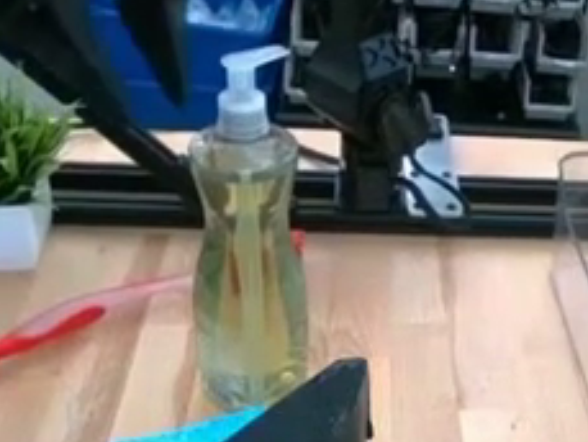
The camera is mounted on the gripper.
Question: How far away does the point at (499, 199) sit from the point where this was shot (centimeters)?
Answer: 77.6 centimetres

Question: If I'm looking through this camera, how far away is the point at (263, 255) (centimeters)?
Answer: 52.0 centimetres

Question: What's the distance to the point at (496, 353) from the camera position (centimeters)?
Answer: 62.2 centimetres

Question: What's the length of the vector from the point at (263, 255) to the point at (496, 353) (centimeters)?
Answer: 21.7 centimetres

